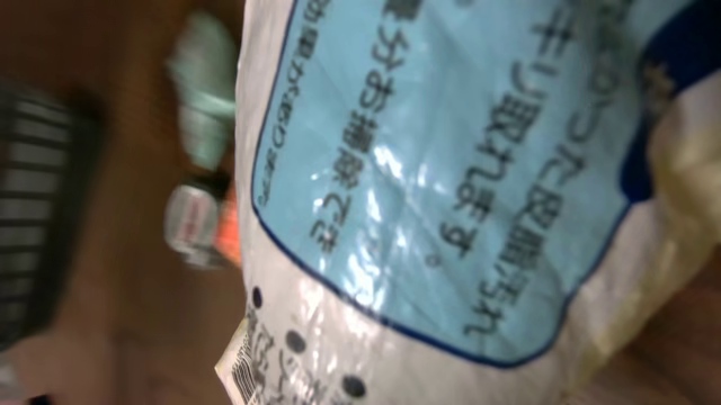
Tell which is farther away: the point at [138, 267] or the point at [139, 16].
point at [139, 16]
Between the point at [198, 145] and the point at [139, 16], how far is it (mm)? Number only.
299
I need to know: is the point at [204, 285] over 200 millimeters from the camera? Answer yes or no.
Yes.
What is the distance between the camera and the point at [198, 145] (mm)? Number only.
307
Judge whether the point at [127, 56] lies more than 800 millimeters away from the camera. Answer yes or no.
No.
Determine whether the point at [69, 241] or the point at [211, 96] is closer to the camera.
point at [211, 96]
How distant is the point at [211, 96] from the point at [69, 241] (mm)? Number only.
385
